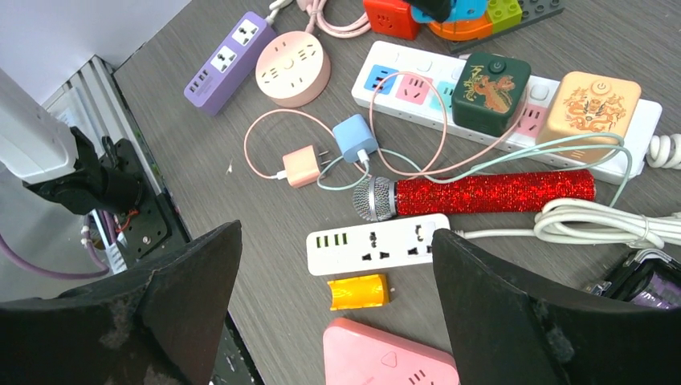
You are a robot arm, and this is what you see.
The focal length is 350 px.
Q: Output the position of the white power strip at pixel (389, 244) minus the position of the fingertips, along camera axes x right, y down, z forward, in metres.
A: (0.053, 0.037, 0.219)
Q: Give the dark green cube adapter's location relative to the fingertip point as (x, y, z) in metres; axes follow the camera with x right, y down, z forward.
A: (0.134, -0.104, 0.161)
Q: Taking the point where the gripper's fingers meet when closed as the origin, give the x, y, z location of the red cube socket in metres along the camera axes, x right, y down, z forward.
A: (0.060, -0.229, 0.274)
